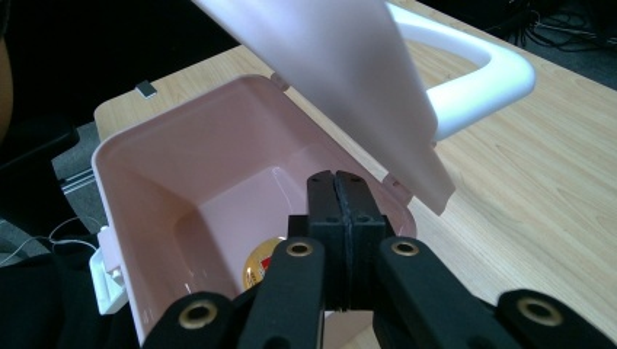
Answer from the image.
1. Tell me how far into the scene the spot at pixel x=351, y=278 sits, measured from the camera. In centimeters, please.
8.0
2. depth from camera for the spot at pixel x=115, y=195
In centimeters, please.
24.6
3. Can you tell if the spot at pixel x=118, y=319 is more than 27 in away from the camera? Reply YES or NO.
NO.
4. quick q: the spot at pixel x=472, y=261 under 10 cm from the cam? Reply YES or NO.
NO.
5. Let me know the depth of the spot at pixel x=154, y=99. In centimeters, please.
50.0
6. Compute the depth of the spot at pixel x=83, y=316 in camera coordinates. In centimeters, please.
27.7
